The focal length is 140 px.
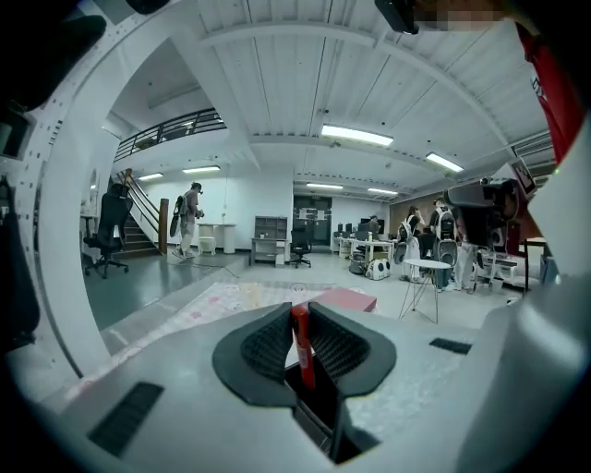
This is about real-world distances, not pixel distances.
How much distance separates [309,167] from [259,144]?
1.91m

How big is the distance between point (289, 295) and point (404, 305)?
209.5 centimetres

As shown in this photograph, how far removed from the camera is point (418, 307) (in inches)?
59.92

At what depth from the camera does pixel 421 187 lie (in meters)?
4.25

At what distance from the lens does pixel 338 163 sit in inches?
146.14

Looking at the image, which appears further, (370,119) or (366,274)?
(366,274)

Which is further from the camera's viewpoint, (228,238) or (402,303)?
(228,238)

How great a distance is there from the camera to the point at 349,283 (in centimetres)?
259.6

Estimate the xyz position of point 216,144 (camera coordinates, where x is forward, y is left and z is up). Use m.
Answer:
(2.753, 1.954, 2.211)

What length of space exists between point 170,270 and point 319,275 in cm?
281.5

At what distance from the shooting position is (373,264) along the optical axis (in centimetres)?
274.1

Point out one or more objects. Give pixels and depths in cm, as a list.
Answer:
- red marker (302, 345): 9.5 cm

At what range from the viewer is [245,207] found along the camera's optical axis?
380.4cm

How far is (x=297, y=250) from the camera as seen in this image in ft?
12.81

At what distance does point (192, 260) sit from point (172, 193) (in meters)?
2.98

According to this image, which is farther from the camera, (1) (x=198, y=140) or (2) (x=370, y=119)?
(1) (x=198, y=140)

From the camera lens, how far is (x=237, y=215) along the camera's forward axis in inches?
148.96

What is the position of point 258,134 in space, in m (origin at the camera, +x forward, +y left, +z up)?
(2.508, 0.824, 2.137)
